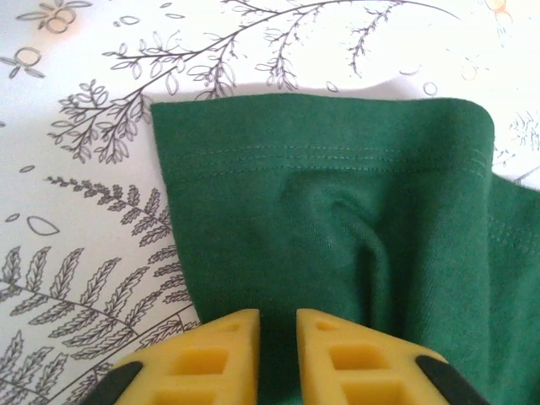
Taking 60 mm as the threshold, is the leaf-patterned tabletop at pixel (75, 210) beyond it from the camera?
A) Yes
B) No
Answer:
A
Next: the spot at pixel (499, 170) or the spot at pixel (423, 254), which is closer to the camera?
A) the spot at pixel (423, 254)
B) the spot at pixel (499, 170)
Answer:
A
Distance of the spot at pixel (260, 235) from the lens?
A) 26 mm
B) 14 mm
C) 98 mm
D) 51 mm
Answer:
C
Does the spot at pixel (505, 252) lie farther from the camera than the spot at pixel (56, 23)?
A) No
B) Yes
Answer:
B
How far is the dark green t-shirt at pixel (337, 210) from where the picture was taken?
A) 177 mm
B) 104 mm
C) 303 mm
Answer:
B
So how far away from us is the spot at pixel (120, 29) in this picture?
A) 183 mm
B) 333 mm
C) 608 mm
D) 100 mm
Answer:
D
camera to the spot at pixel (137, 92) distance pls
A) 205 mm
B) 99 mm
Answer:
B
